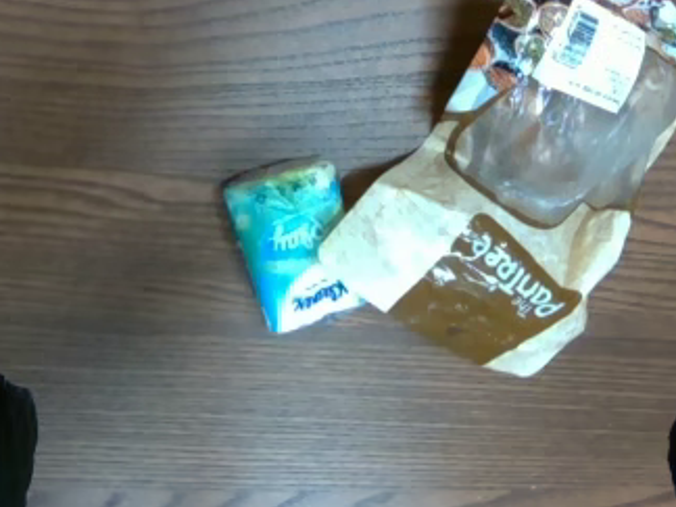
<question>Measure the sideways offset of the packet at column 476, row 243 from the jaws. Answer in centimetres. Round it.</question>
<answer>About 6 centimetres right, I think.</answer>
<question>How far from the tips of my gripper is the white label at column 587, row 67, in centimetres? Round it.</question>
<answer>roughly 24 centimetres</answer>
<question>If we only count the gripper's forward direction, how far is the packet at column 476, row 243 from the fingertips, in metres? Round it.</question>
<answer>0.19 metres along the approach axis.</answer>
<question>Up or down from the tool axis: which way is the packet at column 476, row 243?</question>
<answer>Go down.</answer>
